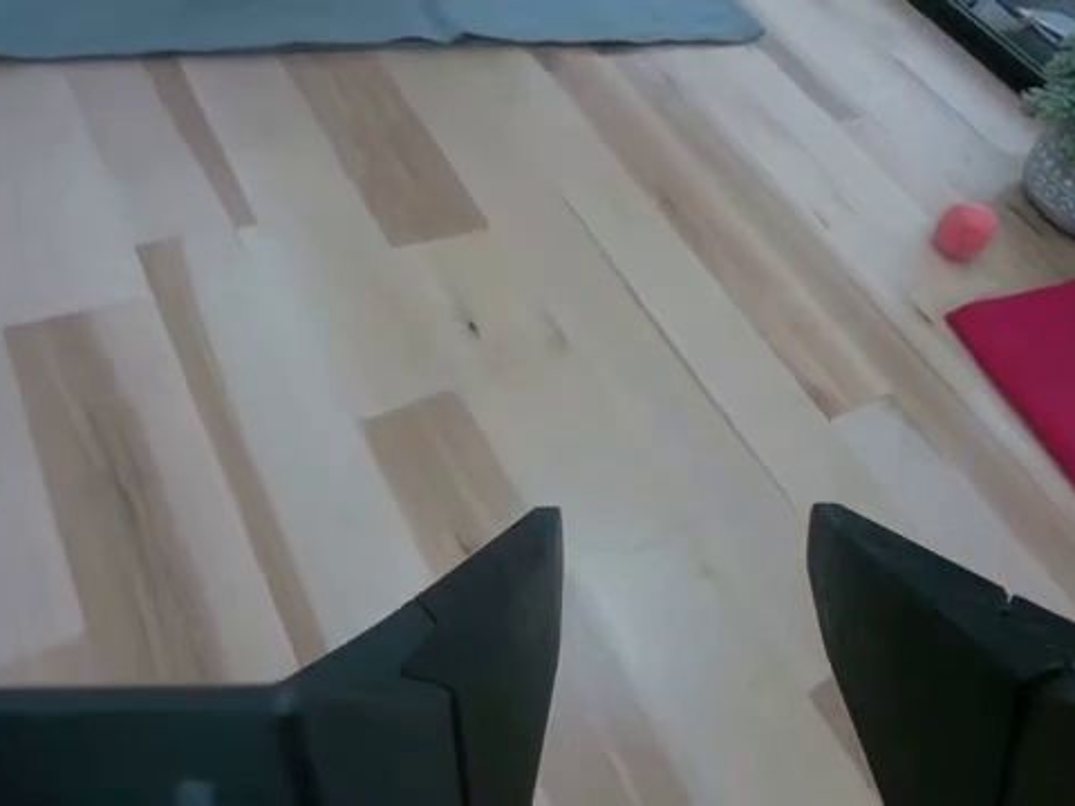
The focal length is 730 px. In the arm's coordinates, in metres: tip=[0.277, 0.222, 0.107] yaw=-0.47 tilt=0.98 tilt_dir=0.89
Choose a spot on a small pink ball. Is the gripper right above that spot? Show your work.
Small pink ball: pixel (966, 227)
Going straight down, the gripper lands at: (524, 701)
Offset right in the picture ≈ 0.226 m
Offset up in the picture ≈ 0.260 m
Picture right, in the arm's axes = (cos(yaw), sin(yaw)) = (cos(-0.47), sin(-0.47)) = (0.892, -0.453)
Picture up, in the arm's axes = (-sin(yaw), cos(yaw)) = (0.453, 0.892)
Move = offset right * picture right + offset up * picture up = 0.226 * (0.892, -0.453) + 0.260 * (0.453, 0.892) = (0.319, 0.130) m
Goal = tip + move = (0.277, 0.222) + (0.319, 0.130) = (0.596, 0.352) m
Length of the move = sqrt(0.319^2 + 0.130^2) = 0.344 m
Lined up (within 0.02 m)? 0.344 >= 0.02, so no
